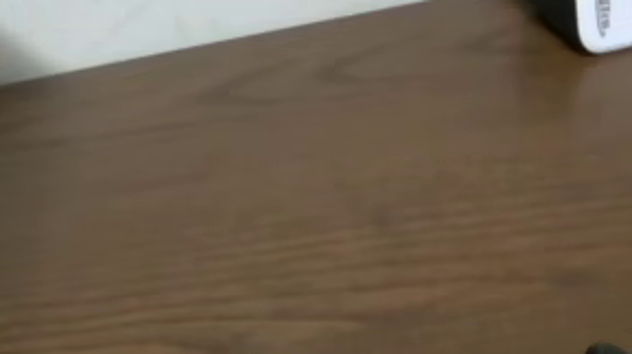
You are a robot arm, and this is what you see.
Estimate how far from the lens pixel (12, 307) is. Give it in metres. About 0.372m.
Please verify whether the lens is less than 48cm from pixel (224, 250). Yes.
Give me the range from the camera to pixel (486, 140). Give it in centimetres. Somewhere near 43.1cm.
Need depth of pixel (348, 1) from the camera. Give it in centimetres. Around 60.9cm.
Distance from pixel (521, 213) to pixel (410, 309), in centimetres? About 8.7cm apart.
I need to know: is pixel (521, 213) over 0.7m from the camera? No.
